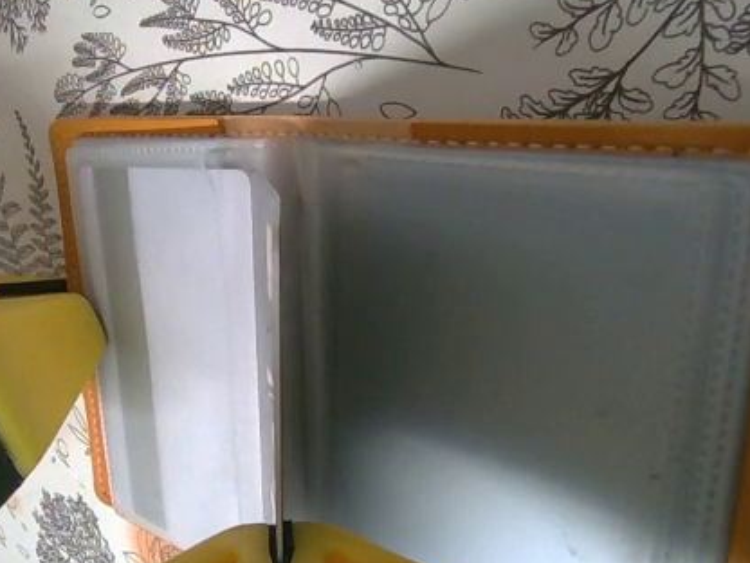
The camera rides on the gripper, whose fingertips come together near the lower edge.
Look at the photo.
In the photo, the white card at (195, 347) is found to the left of the gripper.
